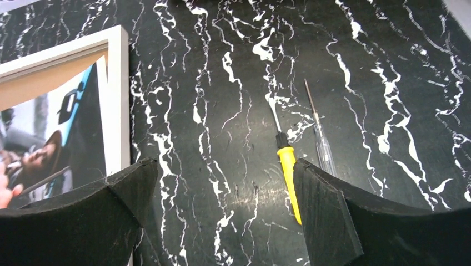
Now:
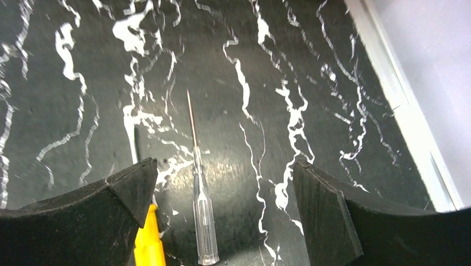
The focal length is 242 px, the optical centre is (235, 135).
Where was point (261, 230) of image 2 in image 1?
[369, 167]
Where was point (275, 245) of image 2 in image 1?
[382, 177]
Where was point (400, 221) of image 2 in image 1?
on the gripper
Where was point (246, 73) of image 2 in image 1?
[346, 62]
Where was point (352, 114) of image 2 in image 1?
[446, 79]
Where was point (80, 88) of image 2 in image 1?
[239, 87]
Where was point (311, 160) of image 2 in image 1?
[408, 118]
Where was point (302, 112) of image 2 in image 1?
[396, 83]
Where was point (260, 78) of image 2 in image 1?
[357, 63]
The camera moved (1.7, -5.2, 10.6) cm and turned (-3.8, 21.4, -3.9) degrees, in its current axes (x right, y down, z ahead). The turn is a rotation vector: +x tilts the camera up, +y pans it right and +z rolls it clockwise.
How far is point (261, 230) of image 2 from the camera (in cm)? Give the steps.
Same point in image 1: (369, 167)
Lens distortion: small
With the camera's turn undone = (369, 167) rotated by (3.8, -21.4, 3.9) degrees = (265, 153)
Parallax in y = 153 - 230 = -77 px
Pixels from centre = 153 - 135 = 18 px
Depth = (focal length * move down - pixels from centre * move ahead) / parallax = (242 * (-5.2) - 18 * 10.6) / (-77) = (-1258.4 - 190.8) / (-77) = -1449.2 / (-77) = 18.8 cm
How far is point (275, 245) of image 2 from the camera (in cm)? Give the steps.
Same point in image 1: (382, 177)
Lens distortion: small
With the camera's turn undone = (382, 177) rotated by (3.8, -21.4, 3.9) degrees = (274, 162)
Parallax in y = 162 - 245 = -83 px
Pixels from centre = 162 - 135 = 27 px
Depth = (focal length * move down - pixels from centre * move ahead) / parallax = (242 * (-5.2) - 27 * 10.6) / (-83) = (-1258.4 - 286.2) / (-83) = -1544.6 / (-83) = 18.6 cm
